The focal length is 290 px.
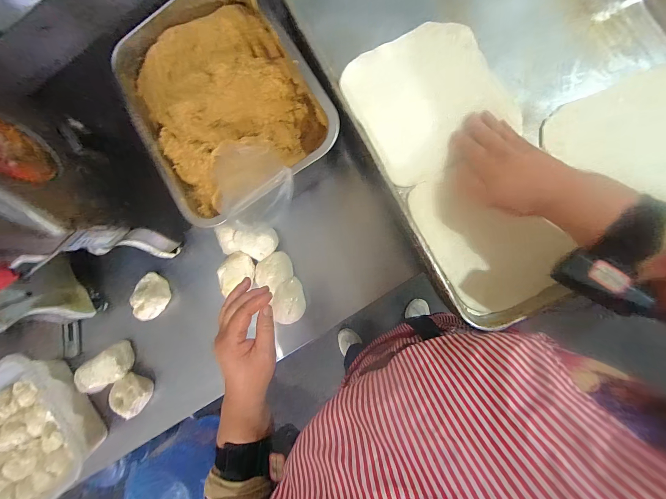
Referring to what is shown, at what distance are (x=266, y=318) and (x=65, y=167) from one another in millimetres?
328

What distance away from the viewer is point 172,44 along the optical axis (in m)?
0.475

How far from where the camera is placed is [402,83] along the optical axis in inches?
15.98

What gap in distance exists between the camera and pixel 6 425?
1.838ft

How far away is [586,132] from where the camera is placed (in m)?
0.363

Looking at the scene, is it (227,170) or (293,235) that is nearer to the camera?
(227,170)

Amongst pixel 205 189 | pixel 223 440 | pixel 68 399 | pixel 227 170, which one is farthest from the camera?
pixel 68 399

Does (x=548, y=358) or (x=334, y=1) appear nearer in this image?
(x=548, y=358)

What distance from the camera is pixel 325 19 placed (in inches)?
16.51

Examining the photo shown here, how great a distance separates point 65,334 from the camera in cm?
59.1

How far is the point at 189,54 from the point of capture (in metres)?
0.471

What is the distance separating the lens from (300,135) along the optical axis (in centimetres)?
46.7

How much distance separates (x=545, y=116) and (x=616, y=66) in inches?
3.82

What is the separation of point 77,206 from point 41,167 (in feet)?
0.187

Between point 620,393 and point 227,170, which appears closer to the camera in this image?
point 620,393

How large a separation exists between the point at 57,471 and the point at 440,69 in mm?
951

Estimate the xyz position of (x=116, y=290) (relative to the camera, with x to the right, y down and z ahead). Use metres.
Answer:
(-0.460, 0.087, 0.617)

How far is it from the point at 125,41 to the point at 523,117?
1.972 ft

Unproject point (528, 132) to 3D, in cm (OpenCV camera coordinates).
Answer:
(25.2, -15.0, 37.5)

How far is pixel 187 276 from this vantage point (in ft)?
2.049

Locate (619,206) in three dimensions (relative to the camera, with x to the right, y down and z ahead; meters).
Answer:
(0.258, -0.038, 0.261)

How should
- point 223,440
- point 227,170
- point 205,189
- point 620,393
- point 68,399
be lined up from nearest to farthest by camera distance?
point 620,393, point 223,440, point 227,170, point 205,189, point 68,399

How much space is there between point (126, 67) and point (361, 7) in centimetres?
38.0
